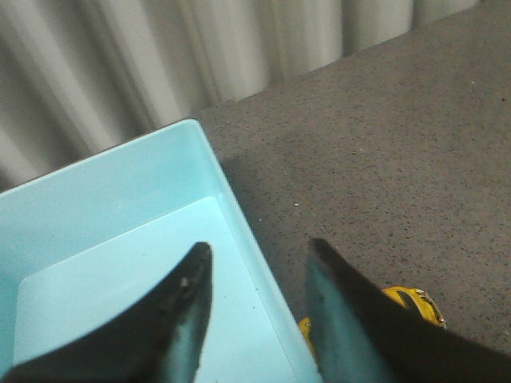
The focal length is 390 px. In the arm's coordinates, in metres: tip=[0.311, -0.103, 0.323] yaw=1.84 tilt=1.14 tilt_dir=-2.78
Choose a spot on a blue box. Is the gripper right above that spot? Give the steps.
Blue box: pixel (94, 230)
Where the gripper would land: below the picture
Offset right in the picture ~ -0.189 m
Offset up in the picture ~ 0.175 m
Picture right, in the arm's axes = (cos(yaw), sin(yaw)) = (cos(1.84), sin(1.84)) = (-0.266, 0.964)
Picture up, in the arm's axes = (-sin(yaw), cos(yaw)) = (-0.964, -0.266)
Move = offset right * picture right + offset up * picture up = -0.189 * (-0.266, 0.964) + 0.175 * (-0.964, -0.266) = (-0.118, -0.229) m
Goal = tip + move = (0.311, -0.103) + (-0.118, -0.229) = (0.193, -0.332) m
Length of the move = sqrt((-0.118)**2 + (-0.229)**2) = 0.258 m
Lined up (within 0.02 m)? 0.258 >= 0.02, so no
